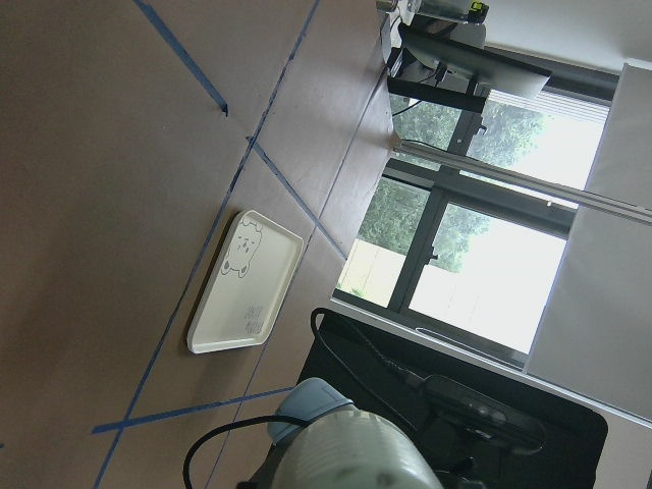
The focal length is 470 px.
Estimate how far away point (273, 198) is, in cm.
76.9
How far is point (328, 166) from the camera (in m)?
0.966
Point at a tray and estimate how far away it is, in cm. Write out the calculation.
Pixel: (259, 257)
Endpoints: (222, 349), (273, 222)
Span in the image = √((273 - 222)² + (349 - 222)²) = 137 px
Real span ≈ 22.5 cm
Distance = focal length · real span / span in the image = 470 · 22.5 / 137 = 77.2 cm
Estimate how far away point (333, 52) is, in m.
0.797
